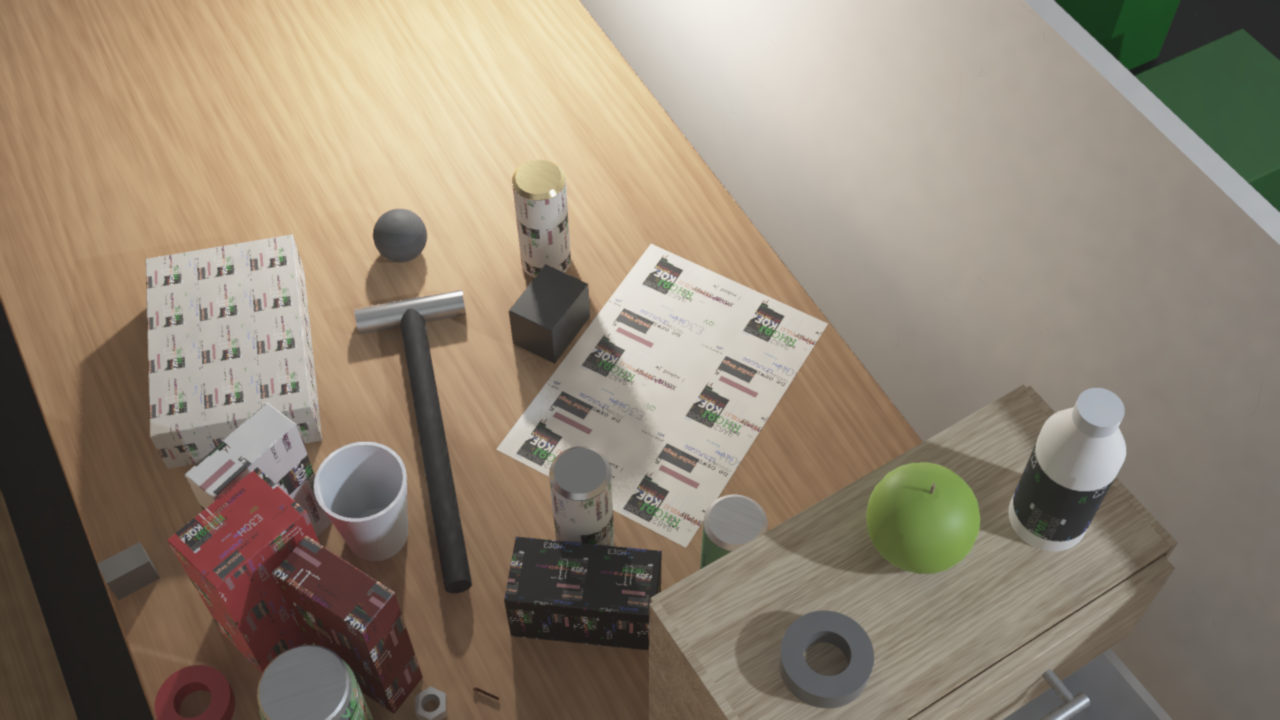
**distance camera the box at column 582, row 592
Answer in cm. A rough figure will do. Answer in JSON.**
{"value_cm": 120}

**Which is the more faraway one, the spot at column 200, row 434 or the bottle at column 1069, row 472? Answer in JSON.**
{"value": "spot at column 200, row 434"}

**how far away is the spot at column 595, row 715 from the camera in this shot
Answer in cm. A rough figure will do. Answer in JSON.**
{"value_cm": 121}

**Depth to the spot at column 570, row 372, please. Answer in cm. A rough figure will do. Answer in JSON.**
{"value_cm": 142}

